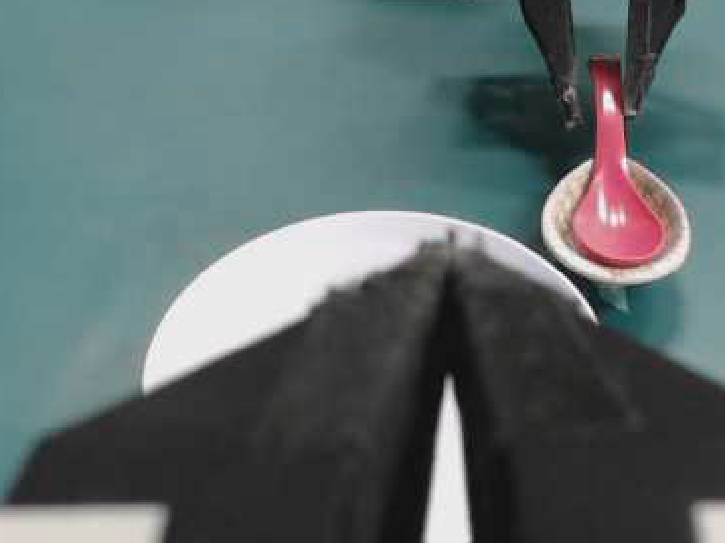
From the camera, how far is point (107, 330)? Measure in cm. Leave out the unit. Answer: 50.2
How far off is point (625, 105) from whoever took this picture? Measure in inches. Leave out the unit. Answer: 21.2
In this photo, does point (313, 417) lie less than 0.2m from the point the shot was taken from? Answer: yes
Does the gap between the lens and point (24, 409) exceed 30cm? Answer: yes
